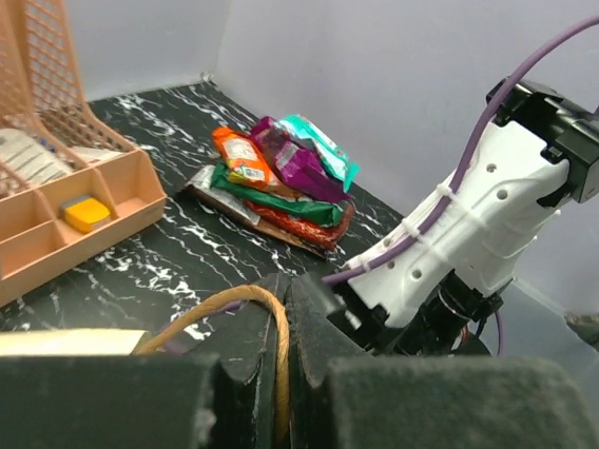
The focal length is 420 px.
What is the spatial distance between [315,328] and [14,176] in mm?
520

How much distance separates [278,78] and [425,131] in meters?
0.370

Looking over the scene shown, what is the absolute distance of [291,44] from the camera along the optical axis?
931 millimetres

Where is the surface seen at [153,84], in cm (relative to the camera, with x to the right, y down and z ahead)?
(-33.0, -31.5, 92.6)

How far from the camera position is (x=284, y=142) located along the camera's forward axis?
66.9 cm

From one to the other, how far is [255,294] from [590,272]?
84.9 cm

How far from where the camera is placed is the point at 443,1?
2.412ft

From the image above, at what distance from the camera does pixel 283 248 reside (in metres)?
0.670

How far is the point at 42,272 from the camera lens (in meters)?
0.466

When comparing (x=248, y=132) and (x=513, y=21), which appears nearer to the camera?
(x=513, y=21)

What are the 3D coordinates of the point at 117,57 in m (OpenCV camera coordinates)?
(-0.369, -0.339, 0.829)

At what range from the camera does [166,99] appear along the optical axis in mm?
907

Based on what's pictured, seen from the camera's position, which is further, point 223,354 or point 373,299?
point 373,299

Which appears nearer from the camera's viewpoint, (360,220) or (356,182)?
(360,220)

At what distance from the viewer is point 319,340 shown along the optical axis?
85mm

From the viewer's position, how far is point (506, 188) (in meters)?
0.307

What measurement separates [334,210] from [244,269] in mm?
178

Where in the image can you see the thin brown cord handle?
(207, 308)
